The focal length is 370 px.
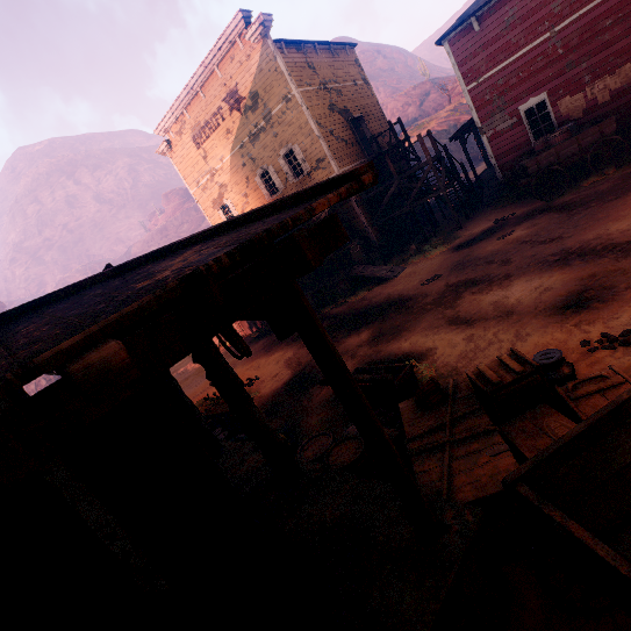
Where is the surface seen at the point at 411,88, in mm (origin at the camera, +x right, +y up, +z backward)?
(17120, 40095, -67216)

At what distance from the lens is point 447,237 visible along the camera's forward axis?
1680cm

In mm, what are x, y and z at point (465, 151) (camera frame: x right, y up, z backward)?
(7969, 8673, -20077)

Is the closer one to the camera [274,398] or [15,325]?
[15,325]

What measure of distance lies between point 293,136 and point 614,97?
12662mm

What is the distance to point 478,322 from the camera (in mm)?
8225

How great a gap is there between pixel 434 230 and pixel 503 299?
10.1 meters

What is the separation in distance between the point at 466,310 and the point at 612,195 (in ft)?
20.0

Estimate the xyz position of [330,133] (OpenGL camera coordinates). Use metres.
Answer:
(0.74, 8.86, -18.36)

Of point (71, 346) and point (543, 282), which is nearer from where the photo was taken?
point (71, 346)

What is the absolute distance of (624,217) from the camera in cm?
906

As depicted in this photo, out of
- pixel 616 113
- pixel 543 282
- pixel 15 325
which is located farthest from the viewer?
pixel 616 113

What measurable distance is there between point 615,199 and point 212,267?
504 inches

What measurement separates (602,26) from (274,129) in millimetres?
13053

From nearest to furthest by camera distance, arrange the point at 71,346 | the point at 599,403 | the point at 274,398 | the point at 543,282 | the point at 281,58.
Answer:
the point at 71,346 < the point at 599,403 < the point at 543,282 < the point at 274,398 < the point at 281,58

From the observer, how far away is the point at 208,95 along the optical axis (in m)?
19.7

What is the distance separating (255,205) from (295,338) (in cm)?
1016

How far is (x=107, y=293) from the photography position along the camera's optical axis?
6.09ft

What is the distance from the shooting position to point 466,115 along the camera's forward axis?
4187 cm

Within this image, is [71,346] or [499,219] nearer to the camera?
[71,346]

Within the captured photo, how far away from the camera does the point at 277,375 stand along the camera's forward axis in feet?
39.8

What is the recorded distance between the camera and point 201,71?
18.9m

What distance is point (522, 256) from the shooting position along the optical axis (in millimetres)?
10301
